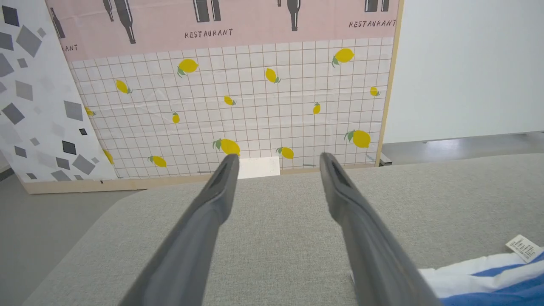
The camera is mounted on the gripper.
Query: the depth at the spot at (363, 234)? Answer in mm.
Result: About 66 millimetres
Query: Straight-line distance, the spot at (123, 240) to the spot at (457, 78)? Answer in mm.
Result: About 1385 millimetres
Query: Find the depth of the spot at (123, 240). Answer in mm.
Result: About 312 millimetres
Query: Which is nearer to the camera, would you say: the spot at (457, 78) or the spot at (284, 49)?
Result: The spot at (284, 49)
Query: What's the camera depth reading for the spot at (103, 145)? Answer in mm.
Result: About 908 millimetres
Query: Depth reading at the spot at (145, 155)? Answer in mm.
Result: About 931 millimetres
